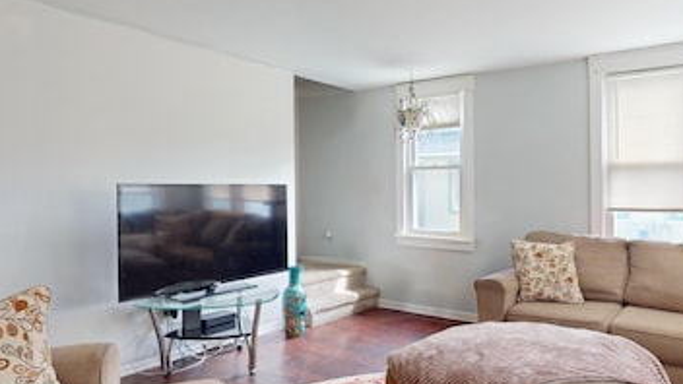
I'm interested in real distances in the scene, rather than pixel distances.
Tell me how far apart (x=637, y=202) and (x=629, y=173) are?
25cm

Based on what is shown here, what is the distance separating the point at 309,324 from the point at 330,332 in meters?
0.25

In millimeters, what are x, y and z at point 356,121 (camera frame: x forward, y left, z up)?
(5390, -214, 812)

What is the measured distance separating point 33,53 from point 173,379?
2249mm

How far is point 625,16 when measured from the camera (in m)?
2.79

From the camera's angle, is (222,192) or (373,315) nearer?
(222,192)

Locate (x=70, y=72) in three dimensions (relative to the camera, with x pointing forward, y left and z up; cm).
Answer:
(340, 168, 78)

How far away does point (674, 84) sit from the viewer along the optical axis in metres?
3.29

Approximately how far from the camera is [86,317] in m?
3.45

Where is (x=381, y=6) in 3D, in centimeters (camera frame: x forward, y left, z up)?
(294, -27, 117)

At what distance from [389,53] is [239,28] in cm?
119

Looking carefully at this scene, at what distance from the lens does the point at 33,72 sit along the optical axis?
3.26 m

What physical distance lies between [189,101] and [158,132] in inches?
13.8

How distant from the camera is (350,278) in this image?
5151 mm

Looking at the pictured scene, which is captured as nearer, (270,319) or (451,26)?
(451,26)

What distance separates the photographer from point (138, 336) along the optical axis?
3.69 m

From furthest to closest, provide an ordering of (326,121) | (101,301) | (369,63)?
(326,121)
(369,63)
(101,301)

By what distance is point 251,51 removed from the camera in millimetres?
4046

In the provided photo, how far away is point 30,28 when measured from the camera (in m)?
3.23

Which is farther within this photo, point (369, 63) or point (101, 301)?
point (369, 63)

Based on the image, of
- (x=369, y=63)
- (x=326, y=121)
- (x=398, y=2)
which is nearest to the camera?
(x=398, y=2)

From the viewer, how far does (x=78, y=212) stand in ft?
11.3

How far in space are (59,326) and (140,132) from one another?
1.35m
